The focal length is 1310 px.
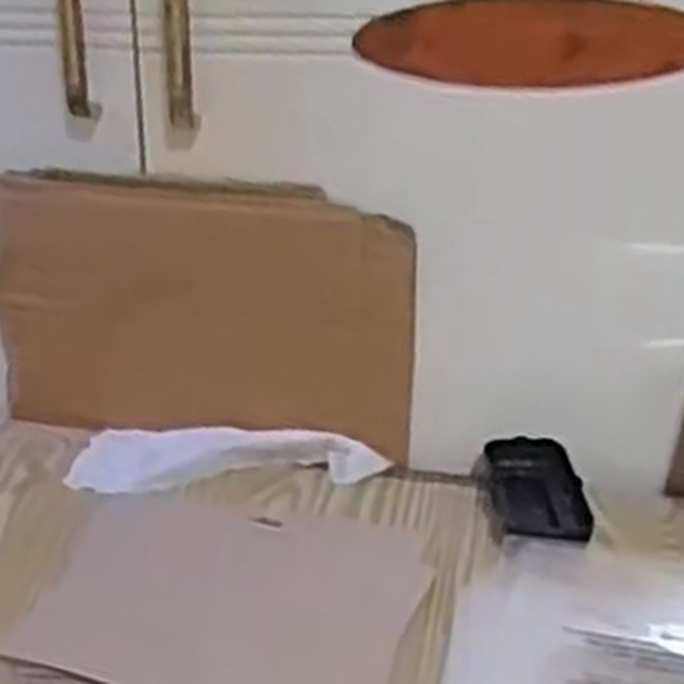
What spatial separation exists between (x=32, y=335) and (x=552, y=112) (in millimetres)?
372

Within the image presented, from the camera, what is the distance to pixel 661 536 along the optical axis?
2.566ft

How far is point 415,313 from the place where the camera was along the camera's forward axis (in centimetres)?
82.9

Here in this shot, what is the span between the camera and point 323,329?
84.3 centimetres

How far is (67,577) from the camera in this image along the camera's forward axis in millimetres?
742

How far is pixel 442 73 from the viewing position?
31.08 inches

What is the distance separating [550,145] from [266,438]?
0.835 ft

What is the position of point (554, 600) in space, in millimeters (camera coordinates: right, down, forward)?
(114, 140, 707)

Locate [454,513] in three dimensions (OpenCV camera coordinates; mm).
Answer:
(69, 106, 812)

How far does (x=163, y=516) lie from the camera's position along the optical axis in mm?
799

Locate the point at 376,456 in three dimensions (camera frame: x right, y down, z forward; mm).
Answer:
(22, 75, 857)

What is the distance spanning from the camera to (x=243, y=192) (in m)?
0.82

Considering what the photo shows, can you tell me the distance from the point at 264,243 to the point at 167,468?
15.9 cm

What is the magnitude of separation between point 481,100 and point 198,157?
17.4 centimetres

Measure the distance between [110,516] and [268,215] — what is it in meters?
0.21

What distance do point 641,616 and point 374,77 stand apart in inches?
13.60

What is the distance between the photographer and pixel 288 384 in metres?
0.87

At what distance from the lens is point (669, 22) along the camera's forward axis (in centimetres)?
74.6
